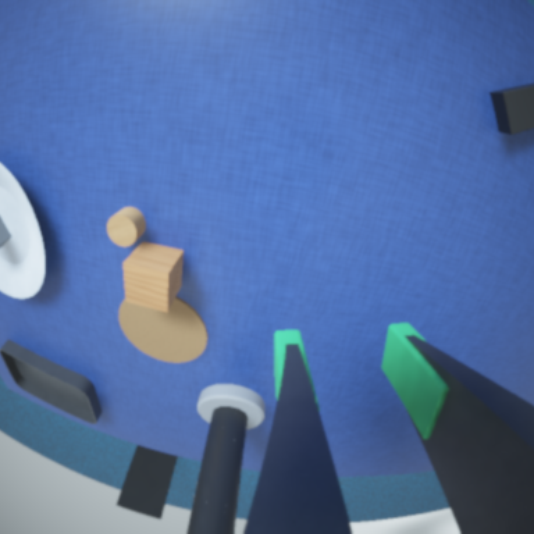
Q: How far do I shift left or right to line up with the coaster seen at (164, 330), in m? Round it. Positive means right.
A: -0.13
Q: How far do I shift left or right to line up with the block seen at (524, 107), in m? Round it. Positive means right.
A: +0.18
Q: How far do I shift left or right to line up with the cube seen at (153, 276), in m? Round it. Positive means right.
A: -0.12
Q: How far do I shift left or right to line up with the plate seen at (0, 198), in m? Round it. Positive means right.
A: -0.33
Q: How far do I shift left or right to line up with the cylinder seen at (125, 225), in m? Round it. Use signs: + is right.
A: -0.14
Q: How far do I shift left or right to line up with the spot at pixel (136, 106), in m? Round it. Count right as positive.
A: -0.13
